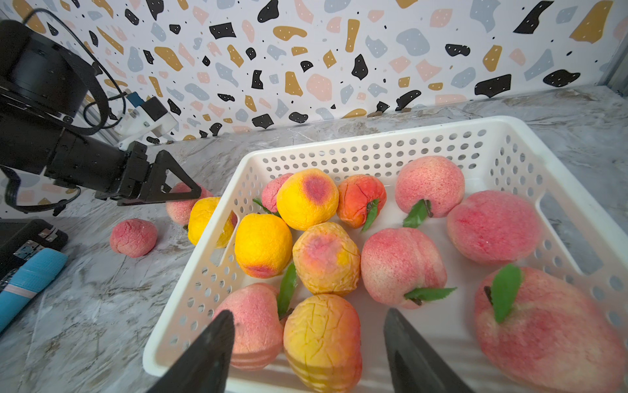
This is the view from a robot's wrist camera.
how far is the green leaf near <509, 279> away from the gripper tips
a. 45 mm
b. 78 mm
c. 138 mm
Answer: c
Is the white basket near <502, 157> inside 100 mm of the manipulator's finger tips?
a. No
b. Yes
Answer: a
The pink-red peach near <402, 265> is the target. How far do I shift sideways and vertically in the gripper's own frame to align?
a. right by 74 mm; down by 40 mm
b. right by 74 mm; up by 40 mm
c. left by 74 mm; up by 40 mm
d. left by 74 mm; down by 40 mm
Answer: a
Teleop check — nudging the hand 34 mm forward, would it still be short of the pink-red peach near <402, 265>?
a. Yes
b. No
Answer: a
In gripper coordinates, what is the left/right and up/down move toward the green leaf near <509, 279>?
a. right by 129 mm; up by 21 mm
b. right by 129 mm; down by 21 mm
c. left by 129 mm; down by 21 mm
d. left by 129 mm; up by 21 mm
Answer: b
